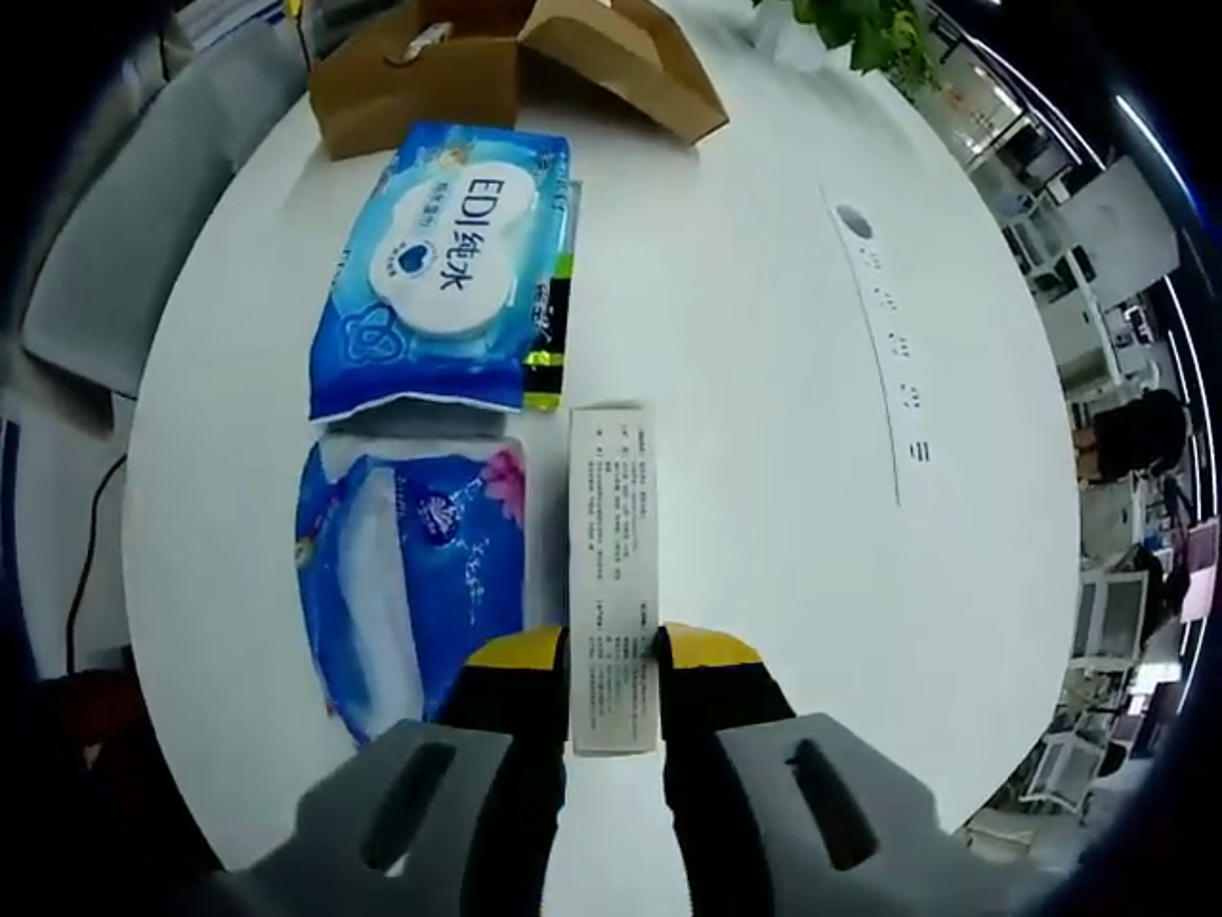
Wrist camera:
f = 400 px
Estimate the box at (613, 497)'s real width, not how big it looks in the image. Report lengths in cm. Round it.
Close to 3 centimetres.
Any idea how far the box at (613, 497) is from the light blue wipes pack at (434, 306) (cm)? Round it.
approx 11 centimetres
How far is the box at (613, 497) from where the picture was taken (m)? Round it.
Around 0.14 metres.
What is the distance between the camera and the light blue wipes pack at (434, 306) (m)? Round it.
Its depth is about 0.15 metres.
